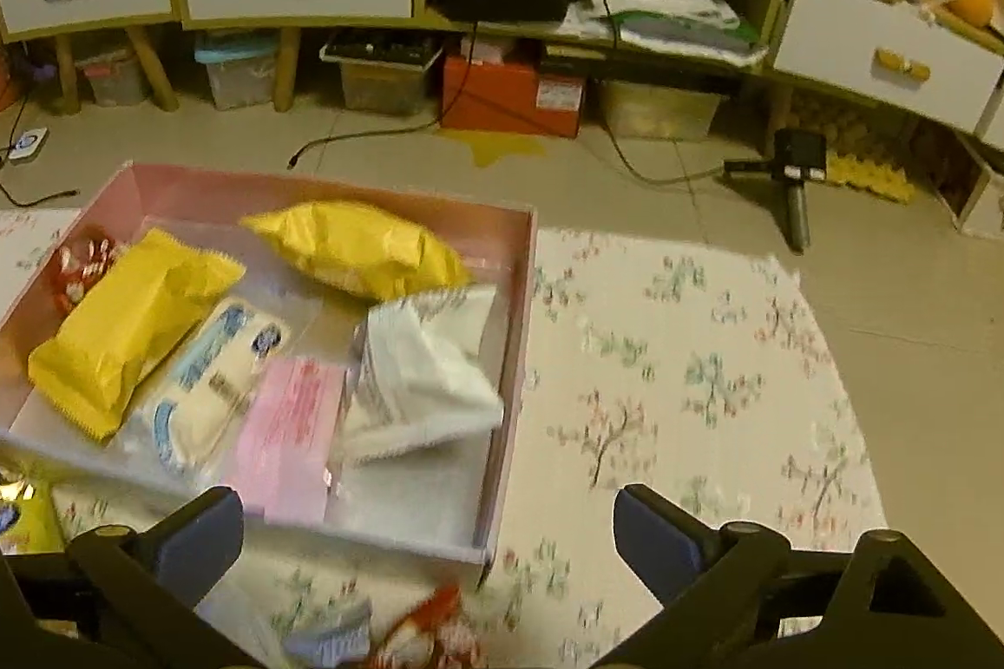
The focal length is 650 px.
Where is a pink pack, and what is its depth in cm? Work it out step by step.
Location: (291, 439)
Endpoints: (238, 433), (330, 446)
Size in pixels = sqrt((330 - 238)^2 + (446 - 433)^2) = 93 px
Physical size ≈ 3.5 cm
Distance = focal length * physical size / size in pixels = 650 * 3.5 / 93 = 24.5 cm
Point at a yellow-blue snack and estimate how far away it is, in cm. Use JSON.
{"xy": [17, 521], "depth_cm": 23.1}
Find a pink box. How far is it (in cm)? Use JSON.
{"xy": [512, 378], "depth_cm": 27.3}
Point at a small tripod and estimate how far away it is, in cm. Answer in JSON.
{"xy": [794, 166], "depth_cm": 83.9}
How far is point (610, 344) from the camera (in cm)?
33.9
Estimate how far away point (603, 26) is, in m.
0.86
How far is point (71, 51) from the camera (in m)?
0.99
